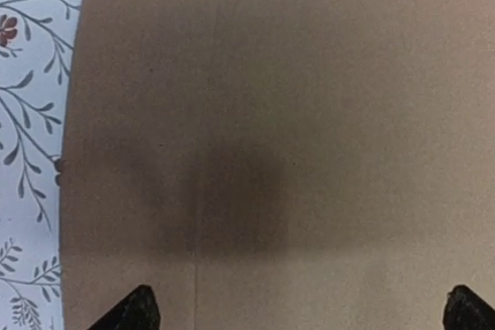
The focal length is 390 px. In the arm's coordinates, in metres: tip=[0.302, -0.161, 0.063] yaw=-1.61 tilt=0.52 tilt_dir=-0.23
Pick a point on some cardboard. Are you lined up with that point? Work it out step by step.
Cardboard: pixel (375, 87)
Where the gripper would land: (286, 252)
Gap right in the picture ≈ 0.036 m
Gap up in the picture ≈ 0.067 m
Picture right, in the arm's axes = (cos(yaw), sin(yaw)) = (cos(-1.61), sin(-1.61)) = (-0.039, -0.999)
Picture up, in the arm's axes = (-sin(yaw), cos(yaw)) = (0.999, -0.039)
Move = gap right × picture right + gap up × picture up = 0.036 × (-0.039, -0.999) + 0.067 × (0.999, -0.039) = (0.066, -0.039) m
Target = tip + move = (0.302, -0.161) + (0.066, -0.039) = (0.368, -0.200) m
Distance to move = √(0.066² + (-0.039)²) = 0.077 m
Lined up (within 0.02 m)? 0.077 ≥ 0.02, so no
